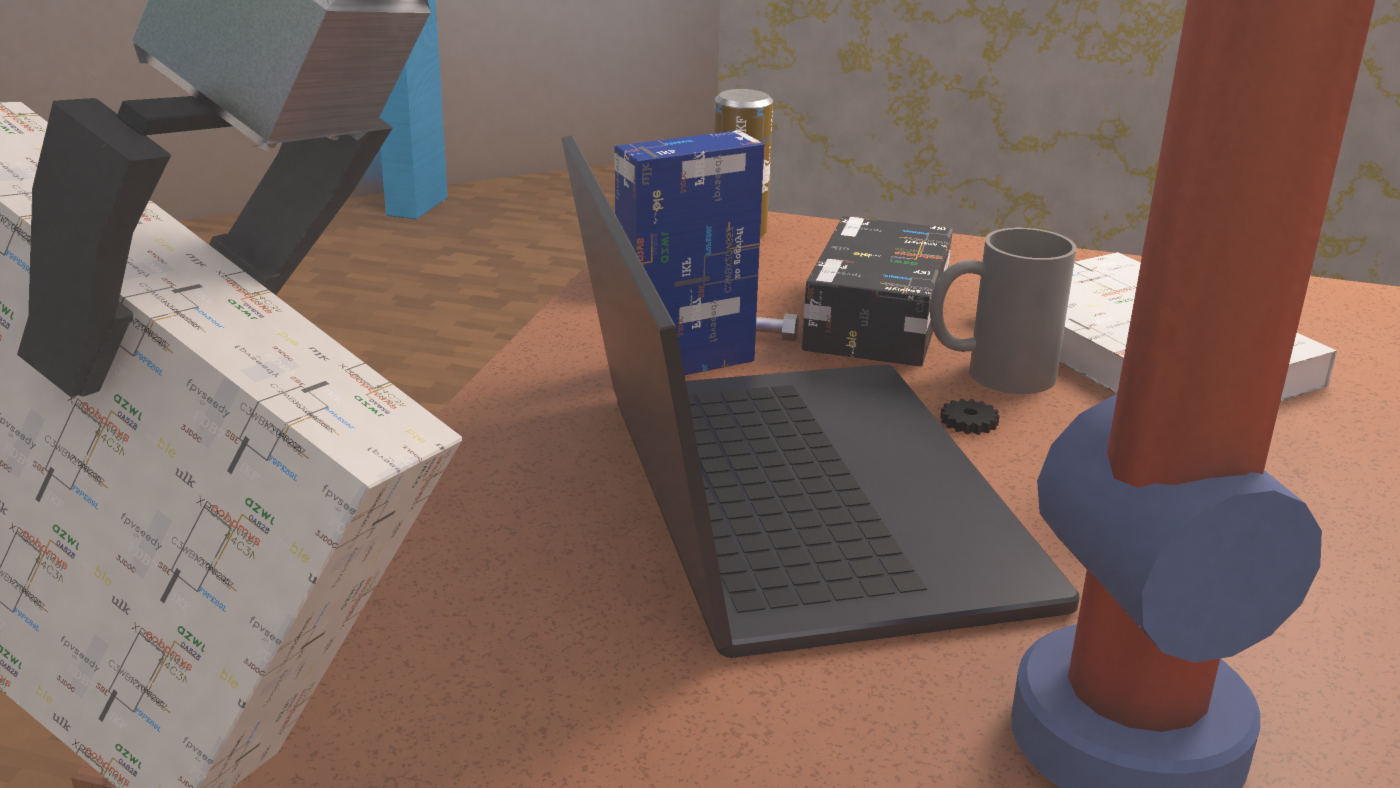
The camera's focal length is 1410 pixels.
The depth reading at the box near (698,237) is 1018 mm.
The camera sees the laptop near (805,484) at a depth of 898 mm.
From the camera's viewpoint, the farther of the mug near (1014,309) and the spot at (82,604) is the mug near (1014,309).
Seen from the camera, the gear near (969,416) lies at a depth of 999 mm.
